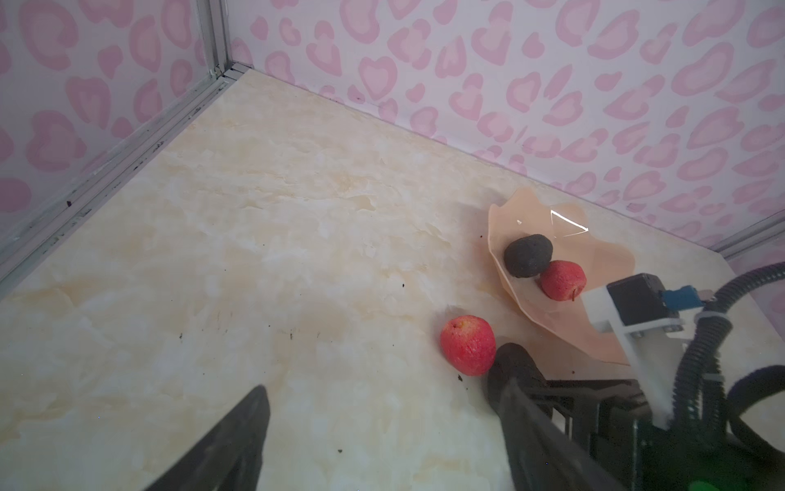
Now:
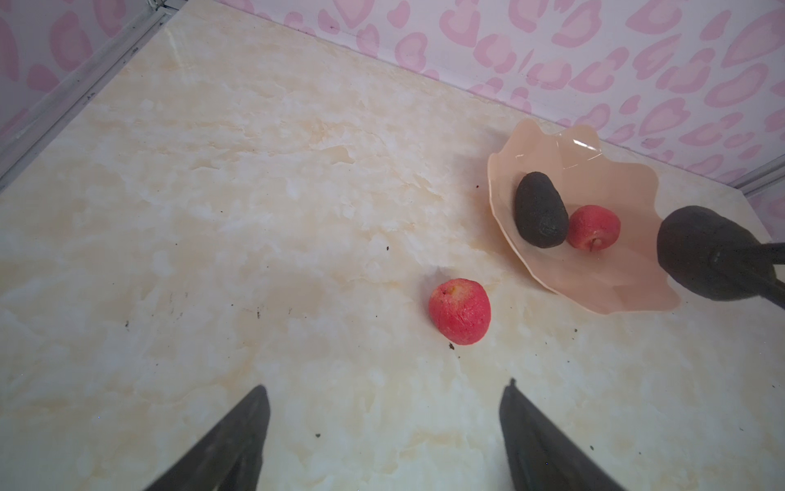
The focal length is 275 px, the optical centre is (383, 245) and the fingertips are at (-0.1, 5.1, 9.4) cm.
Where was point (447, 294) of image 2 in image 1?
[457, 328]
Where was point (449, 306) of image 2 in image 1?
[459, 338]
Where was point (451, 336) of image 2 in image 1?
[460, 367]
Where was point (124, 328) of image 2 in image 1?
[178, 339]
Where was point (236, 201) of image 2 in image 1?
[276, 237]
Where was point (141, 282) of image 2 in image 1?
[194, 300]
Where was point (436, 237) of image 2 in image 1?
[445, 278]
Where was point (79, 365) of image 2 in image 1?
[139, 369]
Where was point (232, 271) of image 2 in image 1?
[270, 296]
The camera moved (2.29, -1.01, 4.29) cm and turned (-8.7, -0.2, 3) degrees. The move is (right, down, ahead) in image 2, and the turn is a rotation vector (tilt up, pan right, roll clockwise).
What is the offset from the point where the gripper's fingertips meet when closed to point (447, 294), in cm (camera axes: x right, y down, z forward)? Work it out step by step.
In image 1: (457, 328)
Lens distortion: small, but non-square pixels can throw off triangulation
Depth ≈ 25.3 cm
Right of the camera ≈ 5.9 cm
Down from the camera ≈ 4.3 cm
From the fingertips = (right, down, depth) - fingertips = (5.9, 4.3, 25.3) - (-0.1, 5.1, 9.4) = (6.0, -0.8, 15.9) cm
Between the fingers? no
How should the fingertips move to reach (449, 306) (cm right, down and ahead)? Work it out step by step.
In image 1: (459, 338)
Lens distortion: small, but non-square pixels can throw off triangulation
Depth ≈ 24.3 cm
Right of the camera ≈ 5.9 cm
Down from the camera ≈ 5.1 cm
From the fingertips = (right, down, depth) - fingertips = (5.9, 5.1, 24.3) - (-0.1, 5.1, 9.4) = (6.0, 0.0, 14.9) cm
Between the fingers? no
